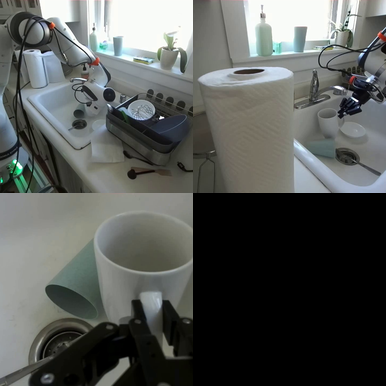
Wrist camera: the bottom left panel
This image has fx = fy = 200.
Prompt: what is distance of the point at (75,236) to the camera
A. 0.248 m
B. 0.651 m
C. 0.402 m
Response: C

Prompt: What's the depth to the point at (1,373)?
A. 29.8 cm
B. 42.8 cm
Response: A

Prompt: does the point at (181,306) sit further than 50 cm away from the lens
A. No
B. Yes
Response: A

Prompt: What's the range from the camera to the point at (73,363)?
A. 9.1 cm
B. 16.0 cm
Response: A

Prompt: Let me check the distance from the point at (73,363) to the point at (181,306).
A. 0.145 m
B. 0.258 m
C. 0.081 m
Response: B

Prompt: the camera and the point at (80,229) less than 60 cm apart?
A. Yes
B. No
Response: A

